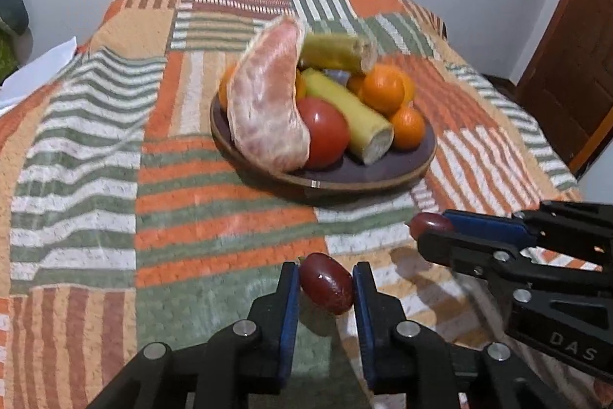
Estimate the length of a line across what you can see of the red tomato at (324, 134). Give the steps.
Real span ≈ 4.5 cm
Edges: (320, 99), (328, 166)
Span in pixels = √((328 - 320)² + (166 - 99)²) = 67 px
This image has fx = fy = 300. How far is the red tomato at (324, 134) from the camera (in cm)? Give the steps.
Distance = focal length · real span / span in pixels = 300 · 4.5 / 67 = 20.1 cm
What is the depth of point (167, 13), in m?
0.331
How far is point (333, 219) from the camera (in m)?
0.194
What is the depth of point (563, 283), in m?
0.087
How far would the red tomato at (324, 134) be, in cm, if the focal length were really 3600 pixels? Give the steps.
Distance = focal length · real span / span in pixels = 3600 · 4.5 / 67 = 241.8 cm
